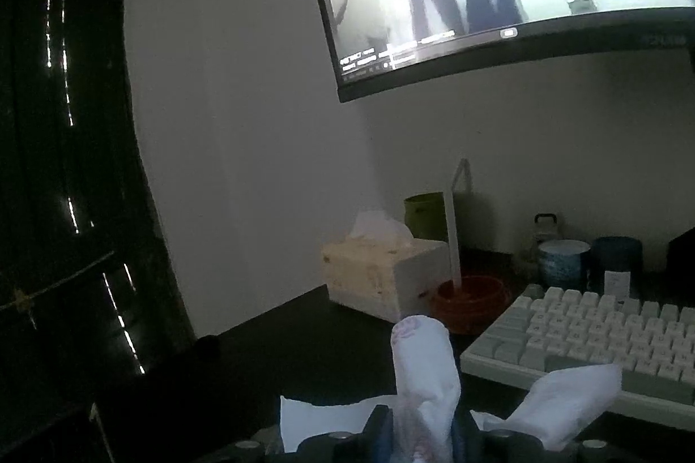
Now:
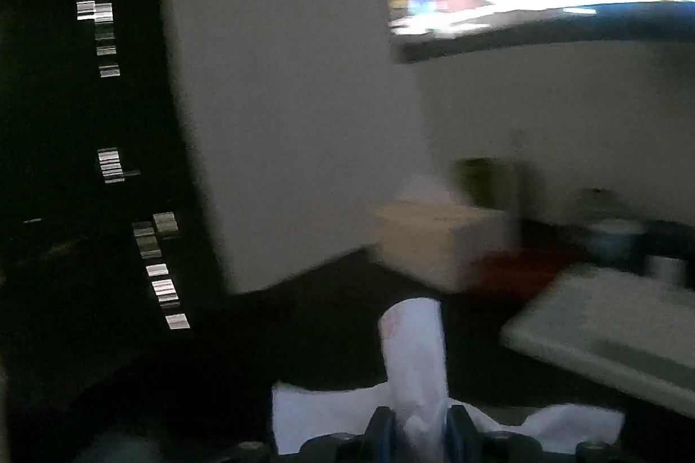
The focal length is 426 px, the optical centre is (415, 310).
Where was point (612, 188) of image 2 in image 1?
[559, 210]
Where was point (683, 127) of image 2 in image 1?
[625, 143]
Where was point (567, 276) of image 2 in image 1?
[516, 299]
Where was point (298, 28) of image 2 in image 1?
[246, 70]
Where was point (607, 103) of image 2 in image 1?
[549, 127]
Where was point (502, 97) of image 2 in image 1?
[446, 129]
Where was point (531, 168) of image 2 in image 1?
[477, 198]
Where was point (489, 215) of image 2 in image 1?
[434, 246]
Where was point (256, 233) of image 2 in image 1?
[210, 279]
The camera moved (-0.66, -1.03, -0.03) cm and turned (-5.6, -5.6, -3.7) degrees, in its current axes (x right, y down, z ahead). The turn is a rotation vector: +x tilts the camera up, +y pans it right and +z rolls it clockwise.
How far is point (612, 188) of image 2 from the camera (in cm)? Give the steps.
Match in image 1: (559, 210)
Lens distortion: too large to triangulate
Depth by eye ≈ 54.7 cm
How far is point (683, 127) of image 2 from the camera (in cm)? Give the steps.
Match in image 1: (625, 143)
Lens distortion: too large to triangulate
Depth by eye ≈ 42.7 cm
